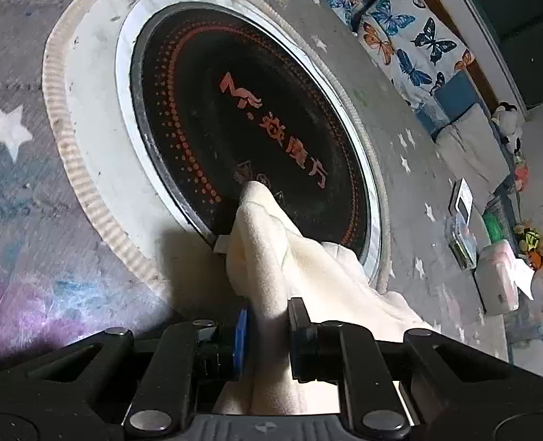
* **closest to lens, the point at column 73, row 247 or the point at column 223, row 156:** the point at column 73, row 247
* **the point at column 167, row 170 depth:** 19.4 centimeters
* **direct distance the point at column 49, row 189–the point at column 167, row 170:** 6.7 centimeters
